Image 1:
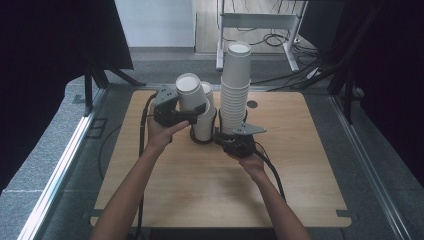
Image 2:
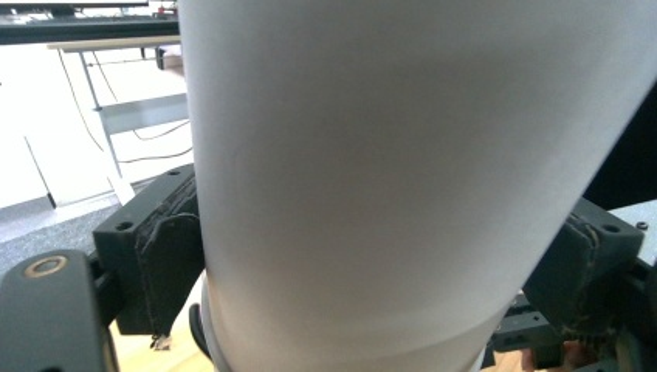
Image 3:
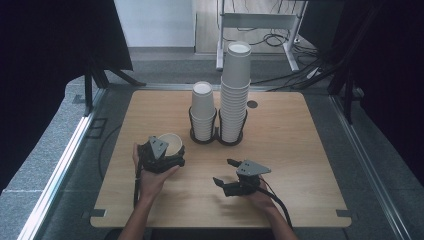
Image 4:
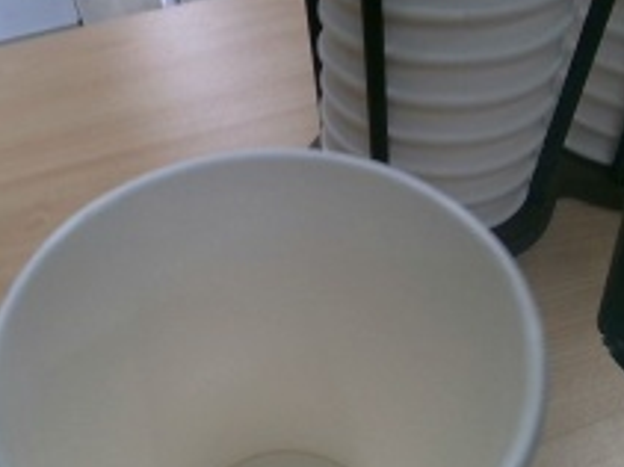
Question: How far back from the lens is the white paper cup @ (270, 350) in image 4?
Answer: Depth: 0.5 ft.

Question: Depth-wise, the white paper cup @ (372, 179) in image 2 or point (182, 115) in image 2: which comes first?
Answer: The white paper cup @ (372, 179) in image 2 is closest.

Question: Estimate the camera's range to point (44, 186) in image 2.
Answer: Point (44, 186) in image 2 sits about 4.8 ft away.

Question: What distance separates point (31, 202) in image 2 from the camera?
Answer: I'd estimate 4.6 ft.

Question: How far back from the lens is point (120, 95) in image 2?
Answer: Approximately 5.1 ft.

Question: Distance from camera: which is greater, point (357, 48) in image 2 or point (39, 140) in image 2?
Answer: Point (39, 140) in image 2 is further.

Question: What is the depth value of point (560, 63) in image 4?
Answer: I'd say 0.7 ft.

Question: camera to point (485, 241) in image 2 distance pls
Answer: Its depth is about 0.2 ft.

